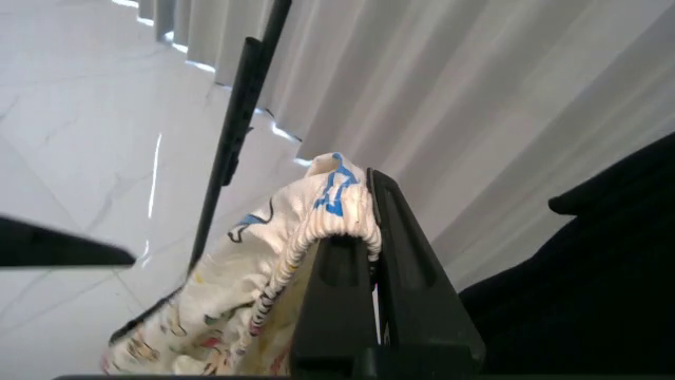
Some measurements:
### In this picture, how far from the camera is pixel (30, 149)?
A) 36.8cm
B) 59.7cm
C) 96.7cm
C

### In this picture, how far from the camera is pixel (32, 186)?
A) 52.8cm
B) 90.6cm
B

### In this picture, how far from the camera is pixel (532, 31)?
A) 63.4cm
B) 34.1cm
A

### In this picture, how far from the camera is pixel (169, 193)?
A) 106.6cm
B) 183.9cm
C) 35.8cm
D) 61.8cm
A

